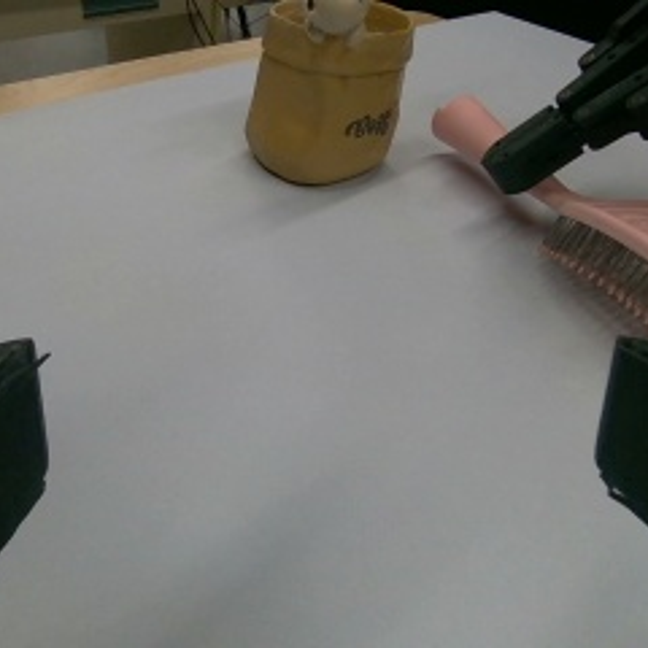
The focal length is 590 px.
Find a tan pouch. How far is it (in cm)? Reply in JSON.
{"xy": [328, 82], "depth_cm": 28.3}
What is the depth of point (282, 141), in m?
0.306
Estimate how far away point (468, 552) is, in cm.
16.8
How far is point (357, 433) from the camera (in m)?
0.198
